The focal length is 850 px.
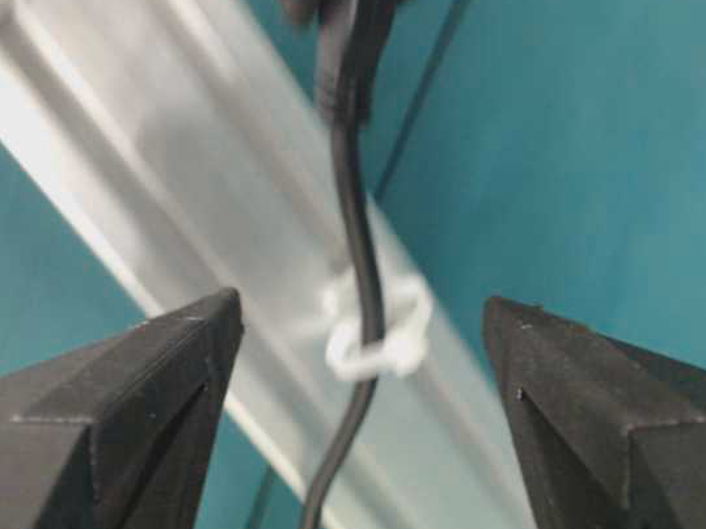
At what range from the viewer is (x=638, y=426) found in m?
0.09

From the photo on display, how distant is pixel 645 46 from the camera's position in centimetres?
28.0

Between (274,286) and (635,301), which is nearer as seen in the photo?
(274,286)

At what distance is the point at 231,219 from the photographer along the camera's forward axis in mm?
225

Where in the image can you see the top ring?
[376,322]

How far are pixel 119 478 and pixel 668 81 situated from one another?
9.65 inches

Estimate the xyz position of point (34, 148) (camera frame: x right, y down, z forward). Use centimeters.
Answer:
(-7.7, -2.8, 20.7)

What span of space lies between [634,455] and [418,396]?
168mm

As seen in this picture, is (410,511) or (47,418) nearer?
(47,418)

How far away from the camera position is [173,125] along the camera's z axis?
21.6cm

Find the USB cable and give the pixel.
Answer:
(353, 242)

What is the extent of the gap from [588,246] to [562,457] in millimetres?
173

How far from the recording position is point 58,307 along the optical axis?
0.23 m

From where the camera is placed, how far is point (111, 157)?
213 millimetres

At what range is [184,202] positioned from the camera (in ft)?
0.72

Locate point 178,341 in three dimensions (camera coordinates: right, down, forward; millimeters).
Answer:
(-25, 11, 122)

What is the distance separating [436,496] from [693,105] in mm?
159

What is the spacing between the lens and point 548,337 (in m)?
0.12
